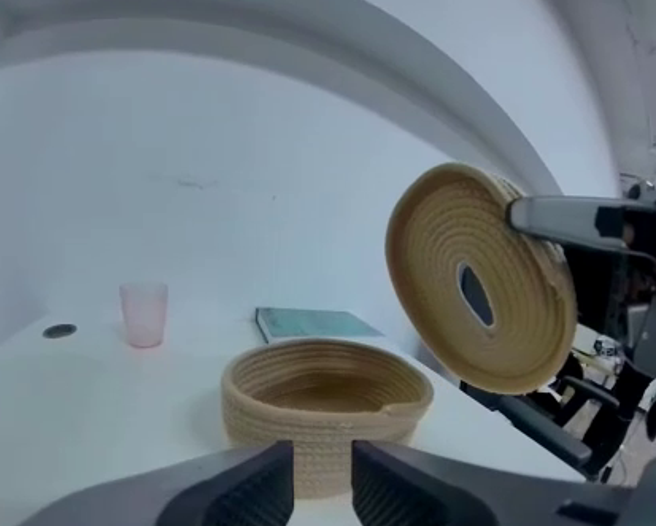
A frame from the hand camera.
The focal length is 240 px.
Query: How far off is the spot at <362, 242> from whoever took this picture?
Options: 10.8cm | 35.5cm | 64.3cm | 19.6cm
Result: 64.3cm
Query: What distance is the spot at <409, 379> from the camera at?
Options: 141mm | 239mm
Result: 239mm
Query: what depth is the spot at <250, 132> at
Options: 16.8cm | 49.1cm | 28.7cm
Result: 49.1cm
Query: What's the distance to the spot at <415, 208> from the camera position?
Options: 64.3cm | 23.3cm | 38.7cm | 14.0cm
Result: 23.3cm
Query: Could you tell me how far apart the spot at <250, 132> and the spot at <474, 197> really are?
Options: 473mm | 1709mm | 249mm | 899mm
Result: 473mm
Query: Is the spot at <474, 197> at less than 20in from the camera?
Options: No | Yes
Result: Yes
